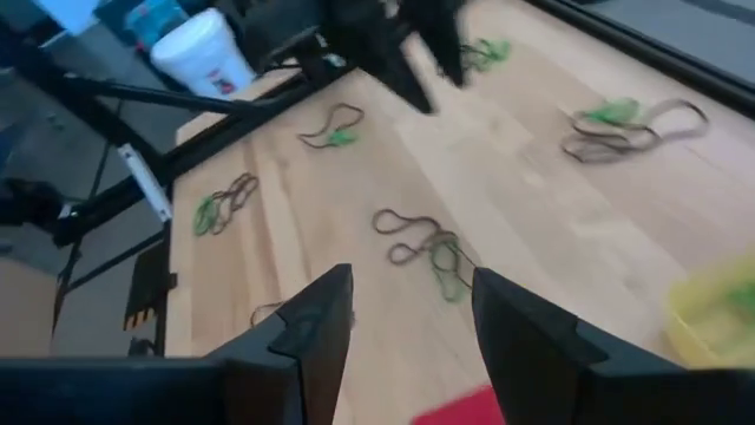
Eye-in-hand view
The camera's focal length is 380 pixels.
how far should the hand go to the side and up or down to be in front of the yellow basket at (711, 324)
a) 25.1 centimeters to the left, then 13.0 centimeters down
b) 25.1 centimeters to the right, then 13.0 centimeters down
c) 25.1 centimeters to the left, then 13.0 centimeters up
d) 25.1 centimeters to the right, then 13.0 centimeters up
b) 25.1 centimeters to the right, then 13.0 centimeters down
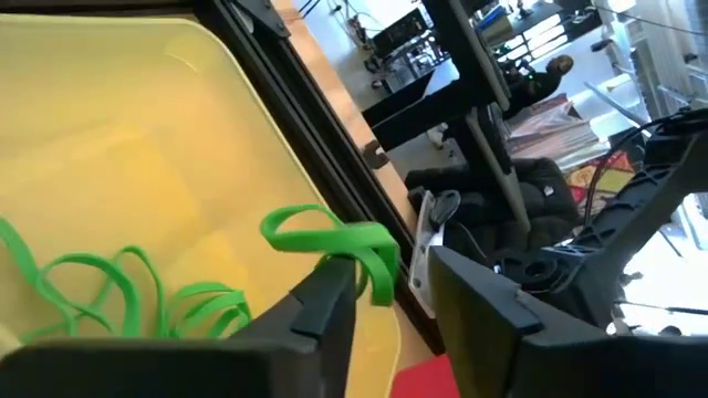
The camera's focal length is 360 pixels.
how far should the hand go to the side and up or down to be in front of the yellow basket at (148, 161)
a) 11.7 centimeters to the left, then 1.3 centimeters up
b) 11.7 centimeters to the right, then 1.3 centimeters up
a) 11.7 centimeters to the left, then 1.3 centimeters up
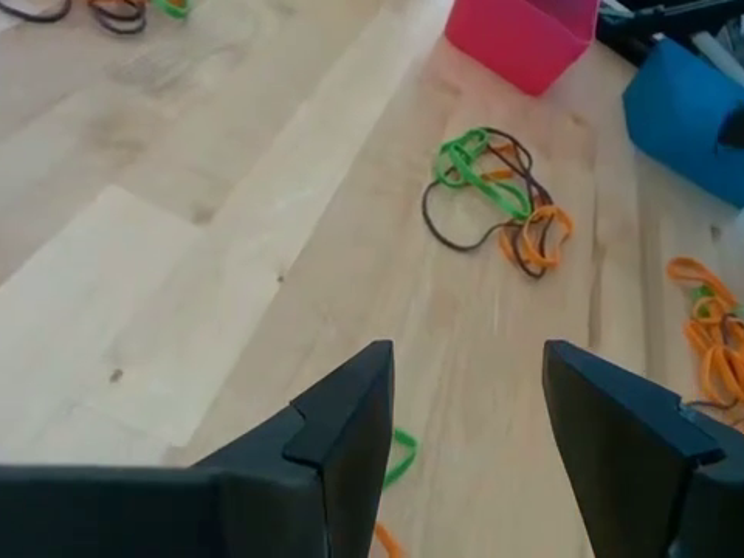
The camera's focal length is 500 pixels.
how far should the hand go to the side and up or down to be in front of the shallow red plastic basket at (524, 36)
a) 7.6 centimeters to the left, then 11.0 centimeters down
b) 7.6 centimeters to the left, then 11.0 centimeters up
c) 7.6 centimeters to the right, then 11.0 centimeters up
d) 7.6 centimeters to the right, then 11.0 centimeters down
c) 7.6 centimeters to the right, then 11.0 centimeters up
